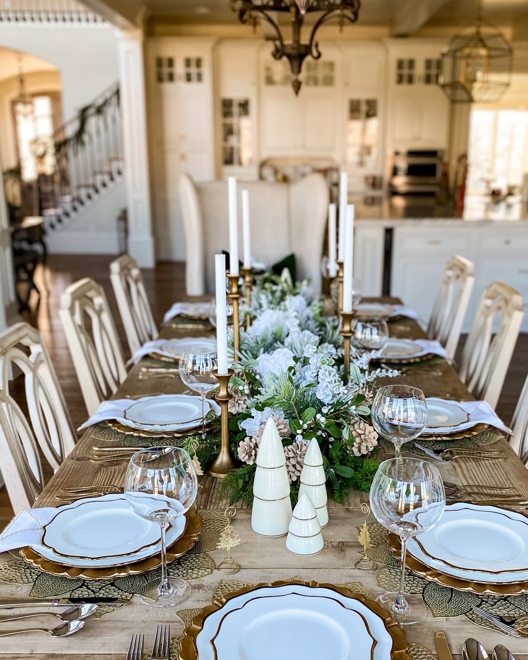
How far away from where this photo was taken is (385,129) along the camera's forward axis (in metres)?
8.66

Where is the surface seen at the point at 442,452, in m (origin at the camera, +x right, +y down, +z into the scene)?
(0.40, 0.27, 1.50)

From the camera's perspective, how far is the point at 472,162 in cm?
1244

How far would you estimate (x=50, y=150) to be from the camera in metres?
12.9

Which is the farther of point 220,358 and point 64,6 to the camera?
point 64,6

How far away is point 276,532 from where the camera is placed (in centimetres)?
116

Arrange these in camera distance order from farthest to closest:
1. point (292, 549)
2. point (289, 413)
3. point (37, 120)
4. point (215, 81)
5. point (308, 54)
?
1. point (37, 120)
2. point (215, 81)
3. point (308, 54)
4. point (289, 413)
5. point (292, 549)

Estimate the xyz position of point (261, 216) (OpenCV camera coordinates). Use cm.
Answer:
(-1, -69, 413)

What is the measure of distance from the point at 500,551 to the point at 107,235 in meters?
9.13

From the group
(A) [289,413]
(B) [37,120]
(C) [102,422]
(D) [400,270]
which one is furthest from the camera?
(B) [37,120]

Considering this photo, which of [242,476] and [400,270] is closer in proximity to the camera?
[242,476]

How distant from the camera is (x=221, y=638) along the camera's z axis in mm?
868

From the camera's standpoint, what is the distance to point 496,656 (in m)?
0.86

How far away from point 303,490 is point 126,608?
340 mm

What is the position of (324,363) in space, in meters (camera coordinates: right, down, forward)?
(0.12, 0.07, 1.33)

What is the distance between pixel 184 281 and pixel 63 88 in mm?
4574

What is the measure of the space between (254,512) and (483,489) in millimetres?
466

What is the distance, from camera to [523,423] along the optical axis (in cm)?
181

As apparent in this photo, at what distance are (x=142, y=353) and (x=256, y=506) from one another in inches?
45.7

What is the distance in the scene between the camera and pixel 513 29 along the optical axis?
8710mm

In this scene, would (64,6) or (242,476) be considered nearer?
(242,476)

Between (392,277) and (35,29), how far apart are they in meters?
7.66

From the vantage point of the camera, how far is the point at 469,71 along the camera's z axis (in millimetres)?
5987
